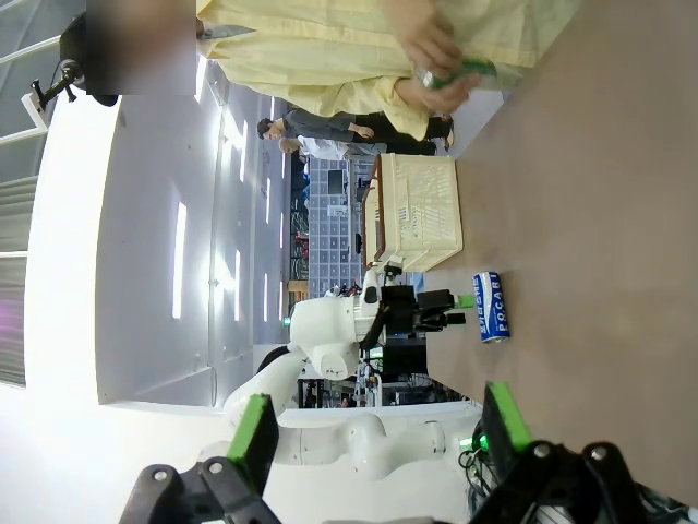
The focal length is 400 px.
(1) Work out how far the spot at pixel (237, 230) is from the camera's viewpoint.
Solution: The camera is 3.88 m from the spot at pixel (237, 230).
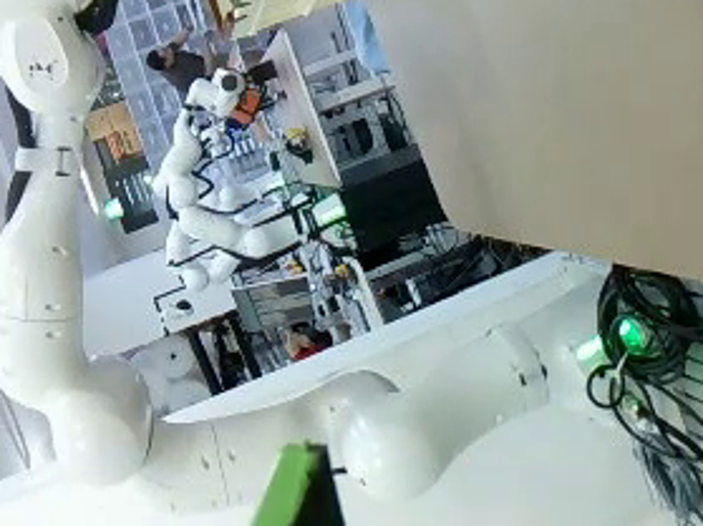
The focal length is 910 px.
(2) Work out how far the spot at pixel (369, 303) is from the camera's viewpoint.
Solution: The camera is 2.84 m from the spot at pixel (369, 303).
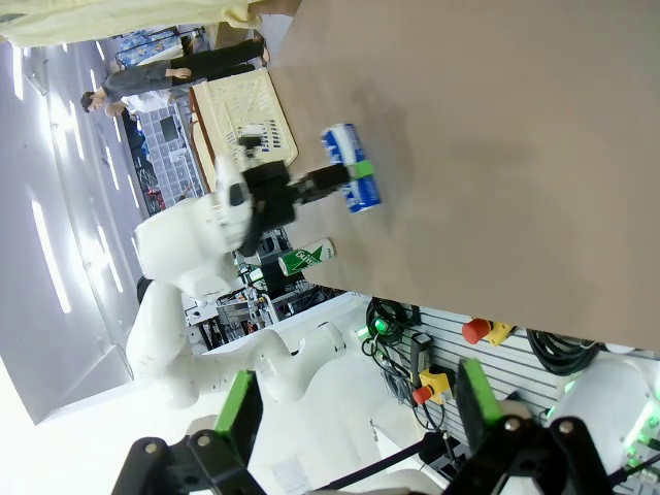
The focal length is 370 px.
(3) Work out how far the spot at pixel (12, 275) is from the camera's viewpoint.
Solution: The camera is 1.68 m from the spot at pixel (12, 275).
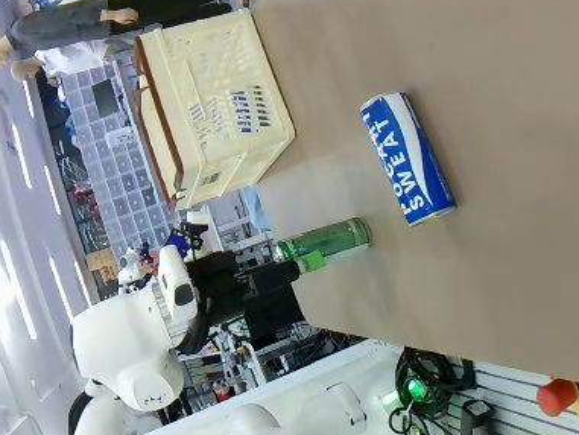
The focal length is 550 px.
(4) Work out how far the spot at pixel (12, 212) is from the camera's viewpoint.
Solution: The camera is 3.90 m from the spot at pixel (12, 212).
